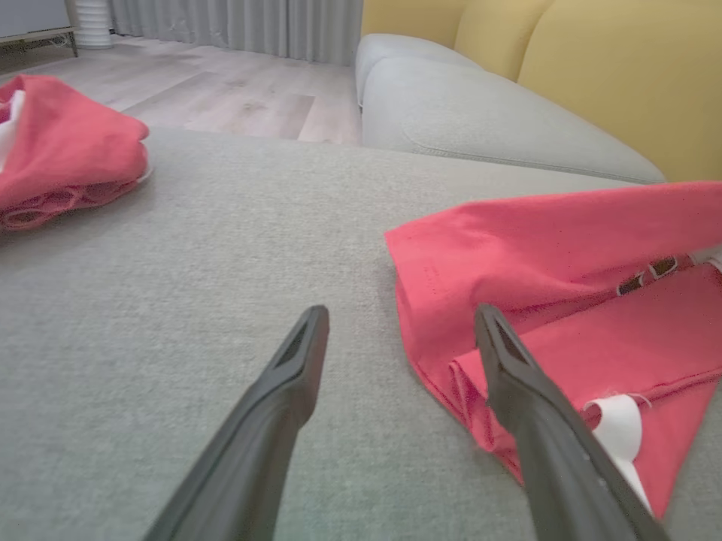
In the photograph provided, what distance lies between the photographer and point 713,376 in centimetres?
16.8

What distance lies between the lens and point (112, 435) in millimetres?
141

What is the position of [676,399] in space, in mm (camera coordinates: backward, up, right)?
(-159, -63, 155)

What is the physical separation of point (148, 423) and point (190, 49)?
353.5 centimetres

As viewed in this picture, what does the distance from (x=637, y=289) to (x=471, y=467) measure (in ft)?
0.536

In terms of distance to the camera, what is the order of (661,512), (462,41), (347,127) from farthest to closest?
1. (462,41)
2. (347,127)
3. (661,512)

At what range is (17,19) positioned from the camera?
1.858 m

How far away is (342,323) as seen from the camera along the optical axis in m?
0.188

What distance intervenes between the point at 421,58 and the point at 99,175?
136.6 centimetres

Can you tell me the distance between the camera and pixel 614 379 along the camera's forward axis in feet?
0.529

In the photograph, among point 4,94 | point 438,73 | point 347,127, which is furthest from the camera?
point 347,127

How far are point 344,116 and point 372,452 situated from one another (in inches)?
78.17

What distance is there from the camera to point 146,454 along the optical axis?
13.7 cm

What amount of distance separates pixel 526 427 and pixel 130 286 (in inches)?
7.81

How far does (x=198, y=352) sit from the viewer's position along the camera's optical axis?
0.170 meters

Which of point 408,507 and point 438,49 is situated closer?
point 408,507

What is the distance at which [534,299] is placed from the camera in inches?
7.61

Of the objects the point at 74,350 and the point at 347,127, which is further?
the point at 347,127

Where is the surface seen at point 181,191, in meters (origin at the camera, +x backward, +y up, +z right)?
(-0.280, 0.057, -0.128)

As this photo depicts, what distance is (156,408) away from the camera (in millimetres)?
150

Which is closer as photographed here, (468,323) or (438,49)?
(468,323)

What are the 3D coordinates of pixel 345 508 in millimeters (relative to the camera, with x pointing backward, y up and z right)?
(-128, -85, -6)

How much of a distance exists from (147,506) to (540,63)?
1623 millimetres
